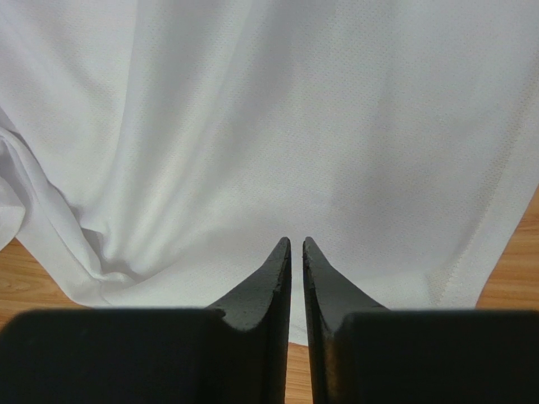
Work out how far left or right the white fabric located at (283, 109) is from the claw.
0.8 cm left.
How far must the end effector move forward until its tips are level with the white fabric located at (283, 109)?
6.3 cm.
